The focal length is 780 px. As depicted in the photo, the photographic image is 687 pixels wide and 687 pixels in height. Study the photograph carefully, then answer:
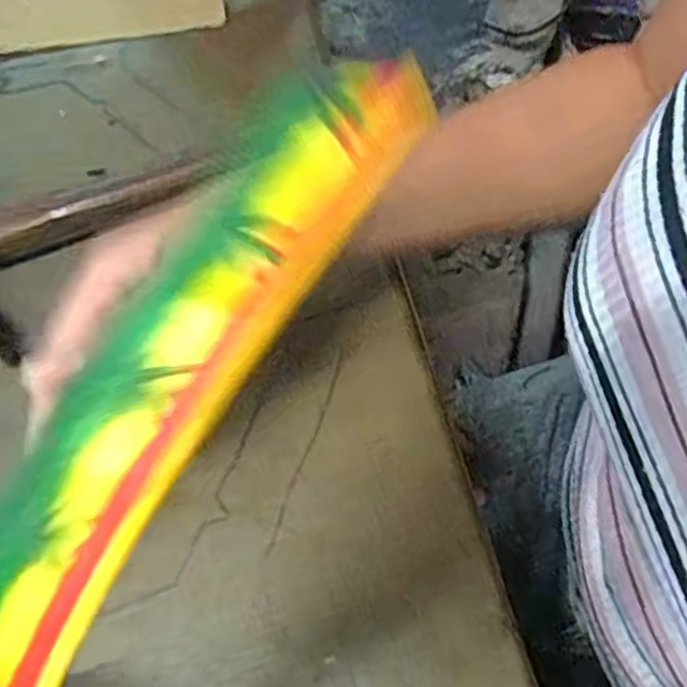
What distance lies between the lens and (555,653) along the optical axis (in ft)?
1.39

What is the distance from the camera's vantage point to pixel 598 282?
0.761ft

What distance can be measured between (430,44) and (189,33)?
8.17 inches

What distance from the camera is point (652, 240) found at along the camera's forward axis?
0.703ft

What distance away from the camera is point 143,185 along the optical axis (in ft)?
1.33

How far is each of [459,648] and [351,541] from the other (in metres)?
0.06

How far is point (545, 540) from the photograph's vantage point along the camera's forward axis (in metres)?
0.46

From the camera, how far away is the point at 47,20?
513mm

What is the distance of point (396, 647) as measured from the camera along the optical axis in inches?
11.57

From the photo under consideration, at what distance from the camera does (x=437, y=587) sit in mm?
304

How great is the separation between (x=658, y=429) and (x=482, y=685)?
0.414 ft

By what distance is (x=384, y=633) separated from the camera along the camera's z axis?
11.70 inches

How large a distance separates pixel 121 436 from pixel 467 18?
547mm

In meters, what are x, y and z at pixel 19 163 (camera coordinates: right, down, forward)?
(-0.173, -0.098, 0.447)

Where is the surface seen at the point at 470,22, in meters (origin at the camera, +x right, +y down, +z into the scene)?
(0.102, -0.254, 0.604)

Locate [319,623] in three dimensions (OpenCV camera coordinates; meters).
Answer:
(-0.007, 0.105, 0.300)
